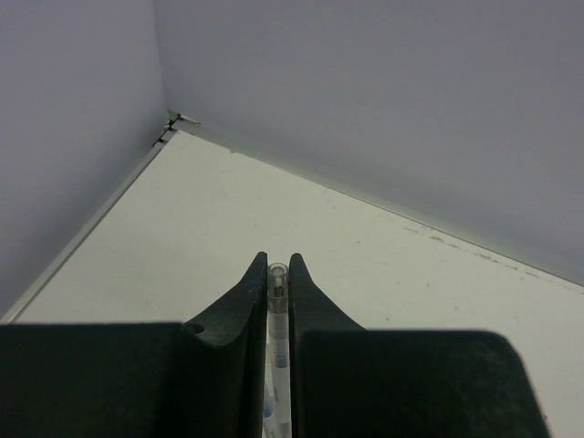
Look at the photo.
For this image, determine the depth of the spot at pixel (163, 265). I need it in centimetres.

41.3 cm

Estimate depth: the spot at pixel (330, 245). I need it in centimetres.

47.4 cm

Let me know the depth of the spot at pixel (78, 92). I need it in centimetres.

38.0 cm

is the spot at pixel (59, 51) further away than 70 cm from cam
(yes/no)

No

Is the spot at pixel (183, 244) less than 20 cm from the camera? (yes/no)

No

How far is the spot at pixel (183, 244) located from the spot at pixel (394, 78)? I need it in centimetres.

31.9 cm

